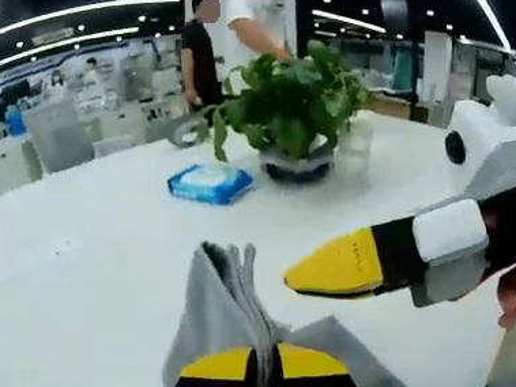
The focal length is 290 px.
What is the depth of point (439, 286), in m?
0.118
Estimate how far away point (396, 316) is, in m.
0.312
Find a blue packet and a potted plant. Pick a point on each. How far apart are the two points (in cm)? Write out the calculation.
Blue packet: at (206, 183), depth ≈ 58.9 cm
Potted plant: at (293, 108), depth ≈ 53.4 cm
Gap across the image ≈ 22.7 cm
Depth gap = 58.9 − 53.4 = 5.5 cm
Straight-line distance = √(gap across the image² + depth gap²) = √(22.7² + 5.5²) = 23.4 cm
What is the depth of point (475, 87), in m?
3.998
